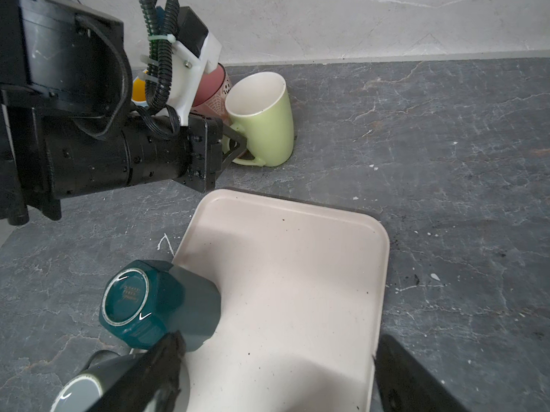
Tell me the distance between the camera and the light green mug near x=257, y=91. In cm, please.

34.9 centimetres

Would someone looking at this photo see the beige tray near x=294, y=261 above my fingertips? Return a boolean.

true

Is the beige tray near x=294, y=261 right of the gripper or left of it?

right

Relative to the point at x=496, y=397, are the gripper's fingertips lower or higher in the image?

higher

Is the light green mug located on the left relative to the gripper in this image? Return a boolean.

true

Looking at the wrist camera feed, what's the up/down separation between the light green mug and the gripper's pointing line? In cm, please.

up by 5.9 centimetres

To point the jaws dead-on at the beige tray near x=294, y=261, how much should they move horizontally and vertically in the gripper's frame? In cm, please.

right by 2.5 centimetres / down by 11.8 centimetres

